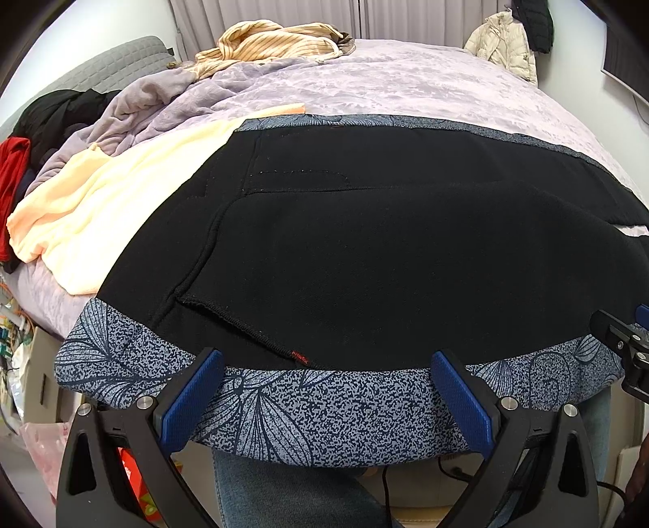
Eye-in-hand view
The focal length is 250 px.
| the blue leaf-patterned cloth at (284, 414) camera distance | 10 centimeters. |
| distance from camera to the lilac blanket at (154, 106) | 41 centimeters. |
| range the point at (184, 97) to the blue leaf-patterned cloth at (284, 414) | 66 centimeters. |
